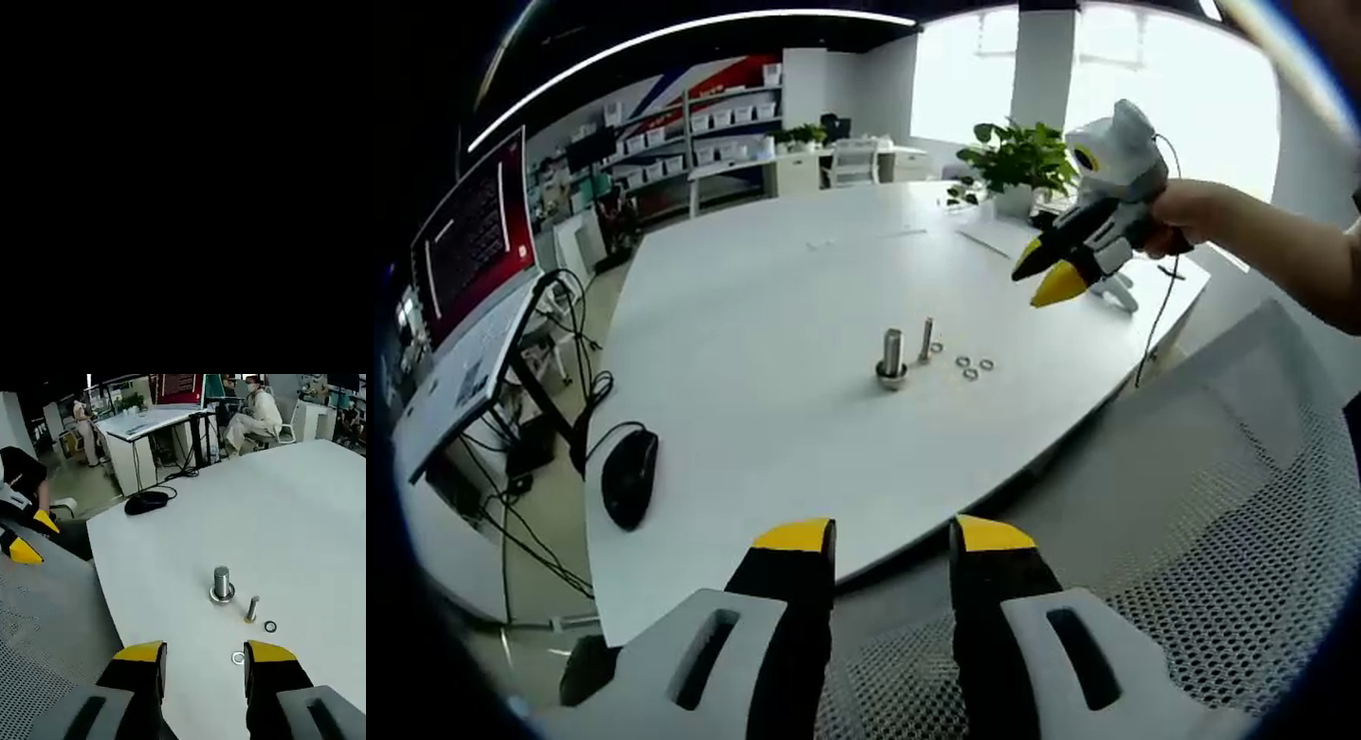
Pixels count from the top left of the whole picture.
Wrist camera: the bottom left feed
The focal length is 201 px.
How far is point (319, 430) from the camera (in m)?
2.604
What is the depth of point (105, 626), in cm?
30.8
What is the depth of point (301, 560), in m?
0.324
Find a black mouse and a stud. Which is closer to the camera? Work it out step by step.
Black mouse: pixel (149, 500), depth ≈ 46.5 cm
Stud: pixel (222, 584), depth ≈ 25.9 cm
Compare the depths: 25.9 < 46.5
Answer: stud
